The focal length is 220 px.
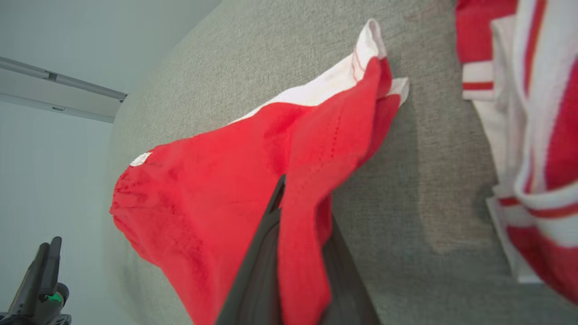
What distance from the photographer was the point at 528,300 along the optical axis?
0.079 metres
